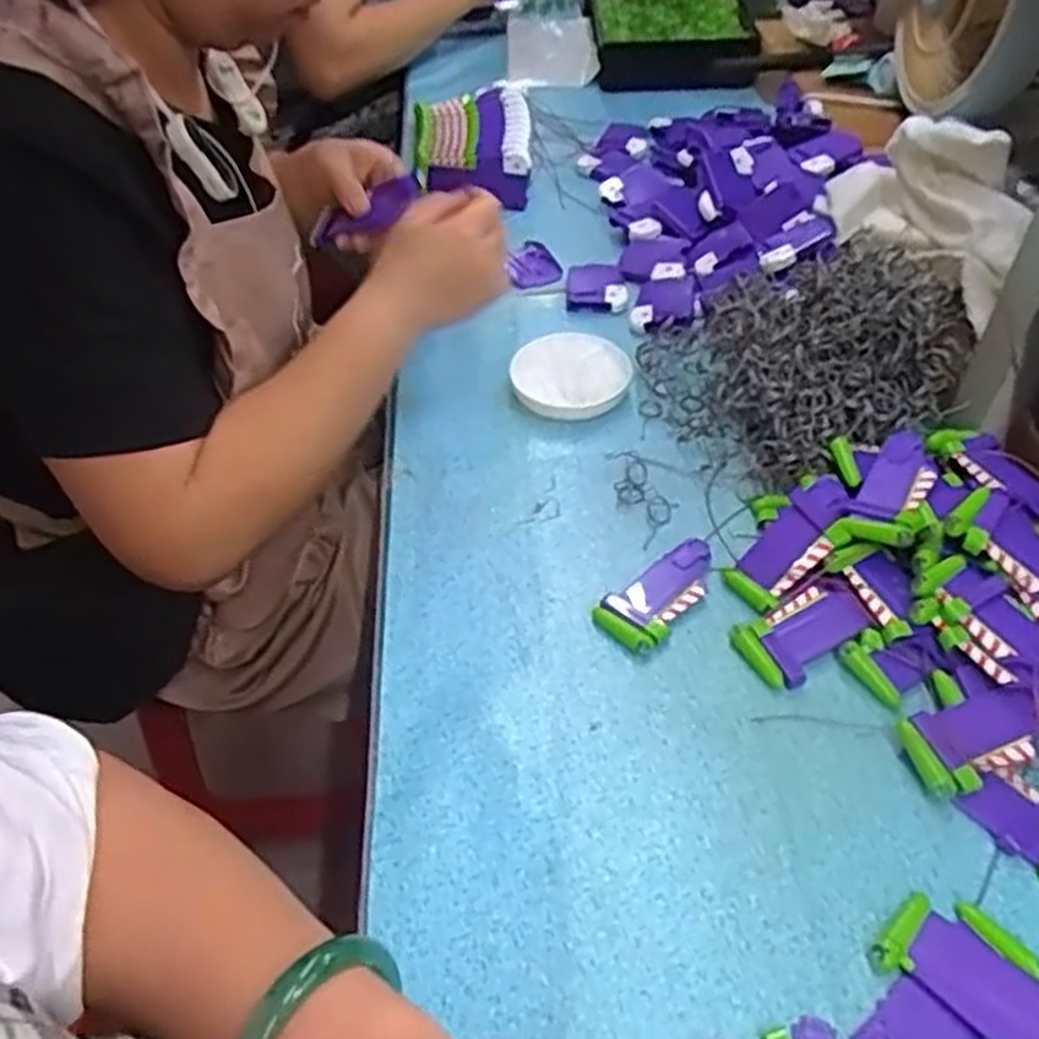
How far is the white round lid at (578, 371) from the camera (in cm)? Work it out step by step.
Opposite edges: (508, 374), (633, 374)
Real span ≈ 9.8 cm
Span in the image = 633 - 508 = 125 px
Focal length ≈ 900 px
Depth = focal length · real span / span in the image = 900 · 9.8 / 125 = 70.6 cm
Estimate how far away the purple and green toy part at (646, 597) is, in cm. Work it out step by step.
Opposite edges: (597, 627), (710, 548)
Real span ≈ 8.5 cm
Span in the image = √((710 - 597)² + (627 - 548)²) = 138 px
Depth = focal length · real span / span in the image = 900 · 8.5 / 138 = 55.4 cm
